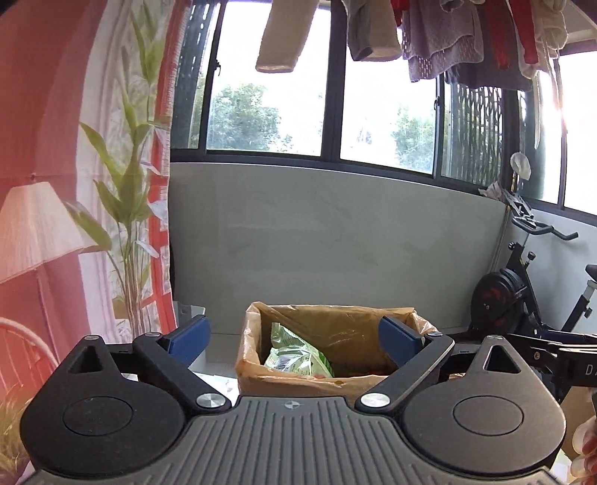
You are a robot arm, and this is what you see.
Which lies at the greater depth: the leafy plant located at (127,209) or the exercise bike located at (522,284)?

The exercise bike

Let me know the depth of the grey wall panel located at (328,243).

151 cm

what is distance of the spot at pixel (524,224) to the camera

109 cm

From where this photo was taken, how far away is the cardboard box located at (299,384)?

29 cm

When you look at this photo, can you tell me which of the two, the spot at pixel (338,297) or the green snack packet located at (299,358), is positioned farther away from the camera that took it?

The spot at pixel (338,297)

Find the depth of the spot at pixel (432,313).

174 cm

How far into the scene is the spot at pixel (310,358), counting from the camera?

38 cm

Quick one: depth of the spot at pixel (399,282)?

163 cm

